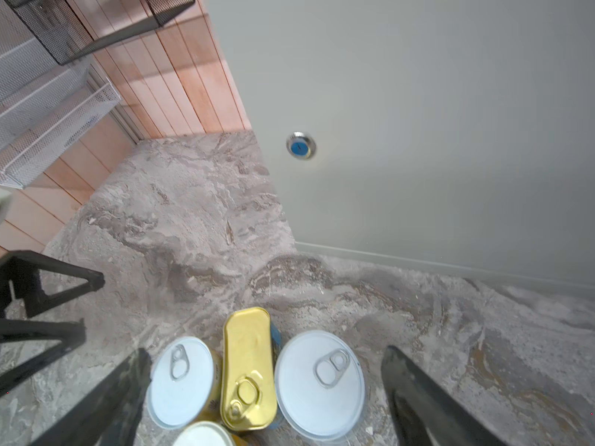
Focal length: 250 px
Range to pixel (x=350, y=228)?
293 millimetres
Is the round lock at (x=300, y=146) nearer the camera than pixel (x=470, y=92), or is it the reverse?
pixel (x=470, y=92)
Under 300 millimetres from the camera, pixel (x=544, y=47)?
yes
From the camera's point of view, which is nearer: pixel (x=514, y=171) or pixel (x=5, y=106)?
pixel (x=514, y=171)
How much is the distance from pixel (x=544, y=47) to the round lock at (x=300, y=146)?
143 millimetres
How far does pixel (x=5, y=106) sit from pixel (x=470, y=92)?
819 millimetres
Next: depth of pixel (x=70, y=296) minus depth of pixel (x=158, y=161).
-394 millimetres
